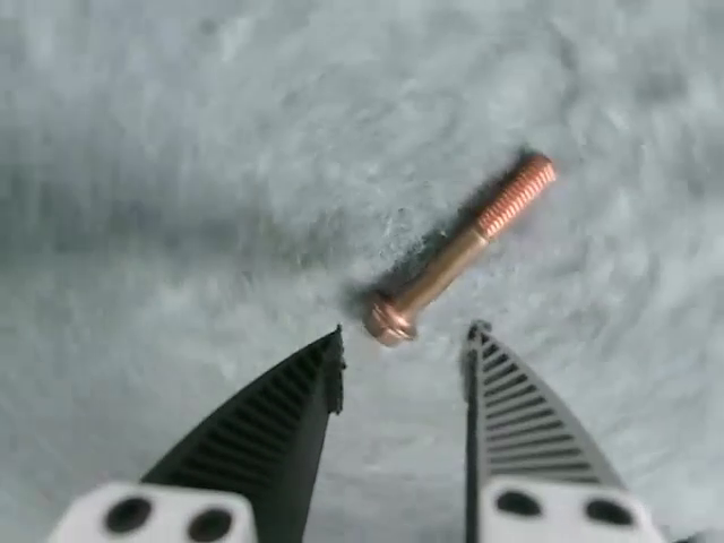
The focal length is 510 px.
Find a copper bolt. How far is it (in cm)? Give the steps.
Position in the image: (390, 321)
Edge pixels: (375, 338), (536, 155)
Apparent span = √((536 − 375)² + (338 − 155)²) = 244 px
Physical span ≈ 7.9 cm
Distance = focal length × physical span / apparent span = 510 × 7.9 / 244 = 16.5 cm
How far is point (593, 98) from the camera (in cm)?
14.2
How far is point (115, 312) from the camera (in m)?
0.174
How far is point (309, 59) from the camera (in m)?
0.137
